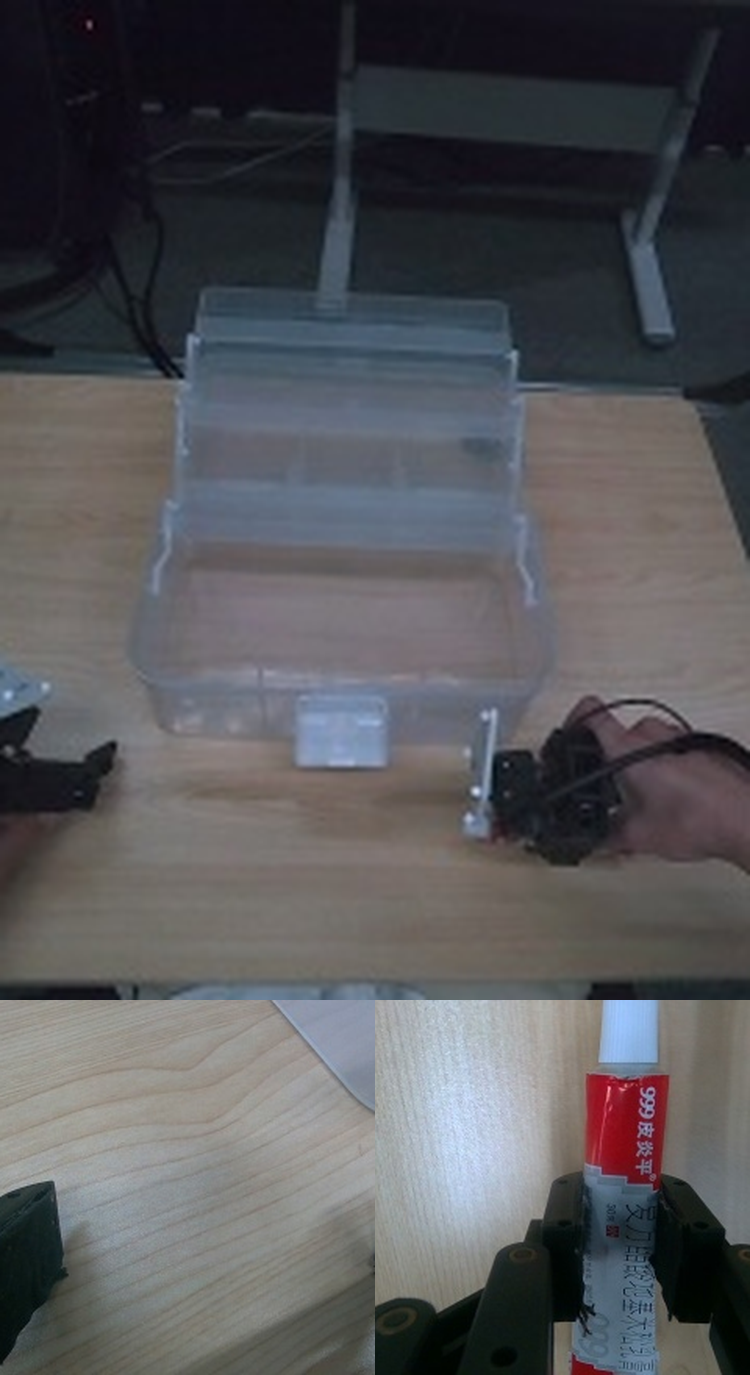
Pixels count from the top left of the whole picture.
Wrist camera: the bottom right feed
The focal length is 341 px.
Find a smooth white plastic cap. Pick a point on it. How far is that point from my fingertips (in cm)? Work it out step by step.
Where the fingertips would meet: at (610, 1206), depth: about 11.2 cm
Smooth white plastic cap: at (630, 1030), depth: about 7.8 cm
Forward = object depth - fingertip depth = 7.8 - 11.2 = -3.4 cm
Right of the fingertips: about 0.2 cm
Down from the fingertips: about -4.3 cm
Straight-line distance = sqrt(forward^2 + right^2 + down^2) = sqrt((-3.4)^2 + 0.2^2 + (-4.3)^2) = 5.5 cm
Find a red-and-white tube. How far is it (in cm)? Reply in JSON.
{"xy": [627, 1133], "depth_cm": 8.2}
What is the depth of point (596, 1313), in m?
0.094
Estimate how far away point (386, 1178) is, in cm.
11.4
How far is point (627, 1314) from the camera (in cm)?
9.3
